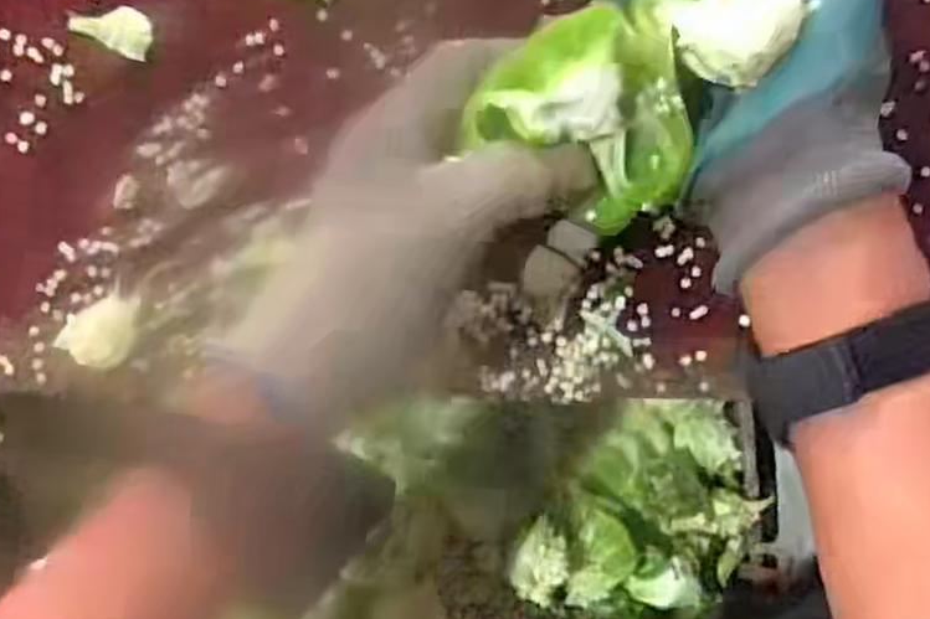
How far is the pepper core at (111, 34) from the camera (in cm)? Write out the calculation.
Endpoints: (70, 18), (149, 54)
True size ≈ 3.7 cm
Size in pixels = √((149 − 70)² + (54 − 18)²) = 87 px
Focal length ≈ 940 px
Distance = focal length × true size ÷ size in pixels = 940 × 3.7 ÷ 87 = 40.0 cm
